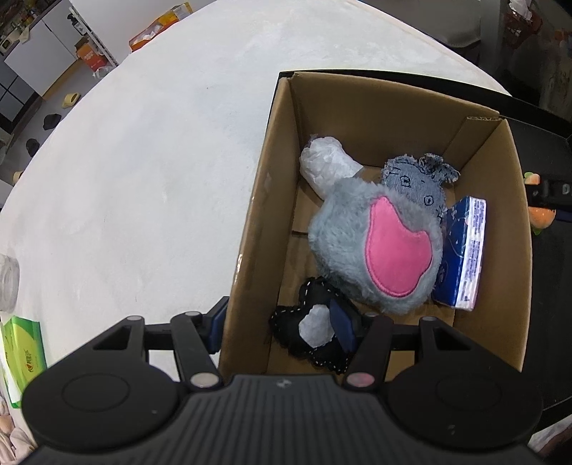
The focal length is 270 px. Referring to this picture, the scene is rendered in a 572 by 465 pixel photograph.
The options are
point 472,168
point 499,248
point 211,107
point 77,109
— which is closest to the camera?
point 499,248

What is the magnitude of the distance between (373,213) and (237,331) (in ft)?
0.297

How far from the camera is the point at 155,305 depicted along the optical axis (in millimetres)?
231

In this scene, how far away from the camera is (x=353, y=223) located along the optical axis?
0.136m

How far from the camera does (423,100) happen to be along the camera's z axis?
0.137m

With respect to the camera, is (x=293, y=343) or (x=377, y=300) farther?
(x=293, y=343)

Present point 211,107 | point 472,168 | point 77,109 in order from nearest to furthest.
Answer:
point 472,168 < point 211,107 < point 77,109

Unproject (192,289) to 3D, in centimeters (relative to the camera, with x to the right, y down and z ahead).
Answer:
(-8.1, 4.6, 22.9)

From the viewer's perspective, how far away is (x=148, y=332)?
87 mm

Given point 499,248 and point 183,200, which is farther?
point 183,200

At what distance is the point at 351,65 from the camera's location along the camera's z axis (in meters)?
0.274

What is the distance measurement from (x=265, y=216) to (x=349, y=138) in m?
0.104

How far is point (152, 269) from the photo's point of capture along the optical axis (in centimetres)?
24.4

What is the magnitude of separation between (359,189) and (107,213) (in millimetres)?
299

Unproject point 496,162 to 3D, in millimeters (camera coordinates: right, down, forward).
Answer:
(146, -52, 132)

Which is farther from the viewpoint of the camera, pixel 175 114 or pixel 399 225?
pixel 175 114

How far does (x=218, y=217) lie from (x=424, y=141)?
0.191m

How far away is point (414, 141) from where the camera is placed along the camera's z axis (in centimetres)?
17.4

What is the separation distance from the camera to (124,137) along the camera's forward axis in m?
0.318

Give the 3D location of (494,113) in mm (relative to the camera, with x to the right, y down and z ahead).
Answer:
(143, -85, 121)

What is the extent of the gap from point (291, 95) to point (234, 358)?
0.161 metres

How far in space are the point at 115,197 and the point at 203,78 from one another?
0.673ft

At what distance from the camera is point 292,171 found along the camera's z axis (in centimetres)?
19.2
